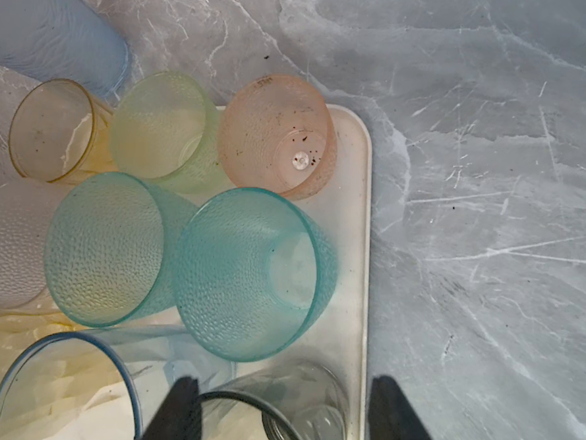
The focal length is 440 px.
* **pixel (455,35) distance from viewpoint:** 12.8 inches
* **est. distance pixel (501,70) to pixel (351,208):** 5.7 inches
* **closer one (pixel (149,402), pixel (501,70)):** pixel (149,402)
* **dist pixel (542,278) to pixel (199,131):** 9.4 inches
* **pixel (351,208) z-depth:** 13.0 inches
